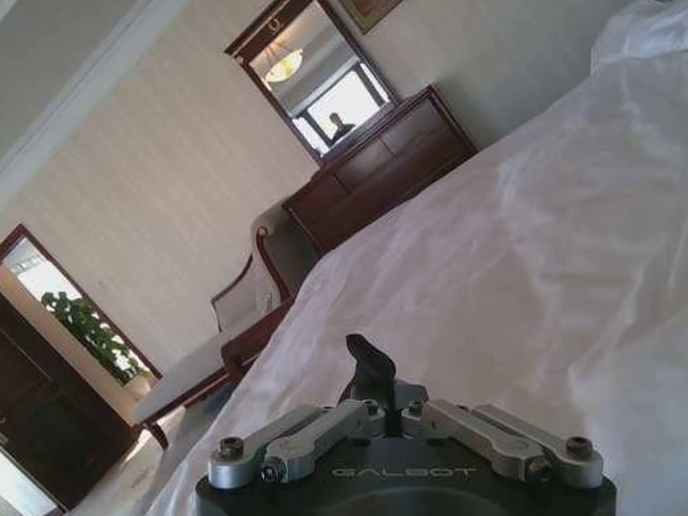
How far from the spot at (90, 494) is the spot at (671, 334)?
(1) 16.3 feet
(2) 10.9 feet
1

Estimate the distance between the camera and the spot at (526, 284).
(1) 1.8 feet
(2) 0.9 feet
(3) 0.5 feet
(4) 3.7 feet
1

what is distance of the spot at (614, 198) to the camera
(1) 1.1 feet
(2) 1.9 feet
2

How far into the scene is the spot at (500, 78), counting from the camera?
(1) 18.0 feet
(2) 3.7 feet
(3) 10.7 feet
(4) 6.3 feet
3

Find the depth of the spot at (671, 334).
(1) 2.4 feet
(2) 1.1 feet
2

